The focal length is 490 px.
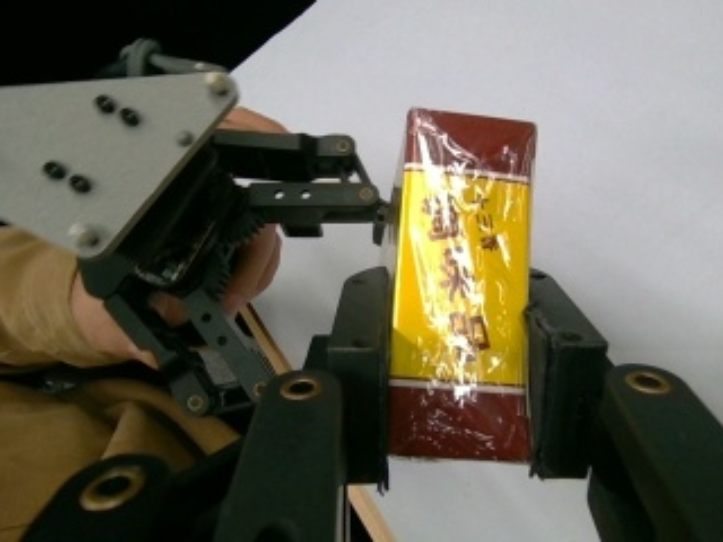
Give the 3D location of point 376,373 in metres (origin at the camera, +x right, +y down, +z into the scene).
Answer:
(0.002, 0.016, 0.075)

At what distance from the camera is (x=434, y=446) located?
84mm

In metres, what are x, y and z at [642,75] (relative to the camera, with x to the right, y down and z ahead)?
(0.194, -0.135, 0.321)

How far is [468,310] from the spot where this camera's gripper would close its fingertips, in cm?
2.3

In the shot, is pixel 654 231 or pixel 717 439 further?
pixel 654 231

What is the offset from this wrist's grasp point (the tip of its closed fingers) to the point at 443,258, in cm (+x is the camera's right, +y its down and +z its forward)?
(-0.3, -0.9, -2.1)

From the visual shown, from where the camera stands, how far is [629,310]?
0.843ft

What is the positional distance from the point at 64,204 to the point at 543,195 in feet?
0.879

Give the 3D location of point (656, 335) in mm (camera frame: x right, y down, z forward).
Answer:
(155, 34, 246)

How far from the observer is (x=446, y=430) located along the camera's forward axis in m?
0.085

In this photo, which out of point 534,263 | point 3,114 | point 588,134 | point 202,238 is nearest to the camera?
point 3,114

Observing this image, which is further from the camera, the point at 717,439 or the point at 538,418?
the point at 538,418

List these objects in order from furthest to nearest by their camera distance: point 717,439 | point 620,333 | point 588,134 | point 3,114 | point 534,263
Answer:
point 588,134 → point 534,263 → point 620,333 → point 3,114 → point 717,439

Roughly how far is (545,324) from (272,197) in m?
0.130

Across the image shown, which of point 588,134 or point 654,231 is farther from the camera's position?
point 588,134

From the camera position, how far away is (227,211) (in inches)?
7.22

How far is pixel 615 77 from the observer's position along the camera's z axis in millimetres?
329

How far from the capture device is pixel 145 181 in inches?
5.31

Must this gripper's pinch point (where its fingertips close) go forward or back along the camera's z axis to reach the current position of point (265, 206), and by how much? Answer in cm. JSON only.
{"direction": "forward", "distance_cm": 7.6}

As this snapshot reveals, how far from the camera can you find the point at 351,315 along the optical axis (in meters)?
0.087

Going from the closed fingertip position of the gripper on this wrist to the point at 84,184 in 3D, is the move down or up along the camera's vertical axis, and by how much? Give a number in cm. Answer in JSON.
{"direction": "up", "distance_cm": 2.9}

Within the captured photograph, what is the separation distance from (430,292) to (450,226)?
13 mm

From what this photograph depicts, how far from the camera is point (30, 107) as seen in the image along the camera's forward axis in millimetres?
130

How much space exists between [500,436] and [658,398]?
0.093 feet

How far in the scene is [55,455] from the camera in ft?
1.095

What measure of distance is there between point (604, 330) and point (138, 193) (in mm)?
234

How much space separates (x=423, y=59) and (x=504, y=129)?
0.364m
